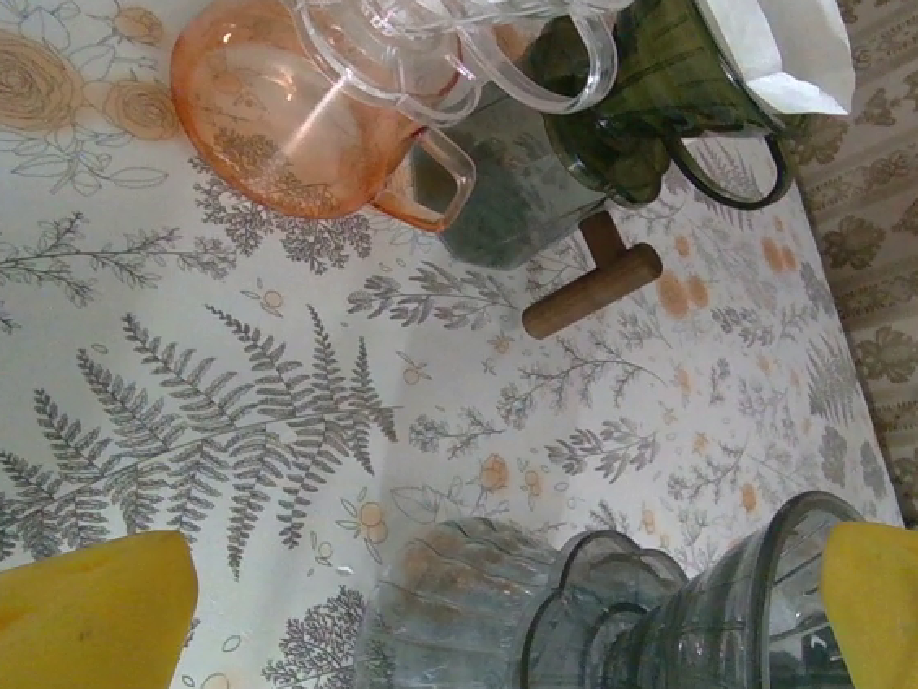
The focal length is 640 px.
**Question:** The pink dripper located at (296, 114) stays where it is. Does the wooden handle located at (590, 290) need to be moved left or right to reach it?
A: right
B: left
**Answer:** B

**Question:** Work out the camera-relative left/right, up/down and forward/back move that takes the wooden handle located at (590, 290) to the spot where the green dripper located at (668, 80) is.
A: right by 18mm, up by 75mm and back by 73mm
B: right by 18mm, down by 75mm and back by 73mm
**Answer:** A

**Question:** In the displayed image, does the pink dripper located at (296, 114) lie down or up relative to the wooden handle located at (590, 290)?
A: down
B: up
**Answer:** B

**Question:** Is the gripper's fingertip position short of the pink dripper located at (296, 114) after moving 500mm forward?
A: No
B: Yes
**Answer:** A

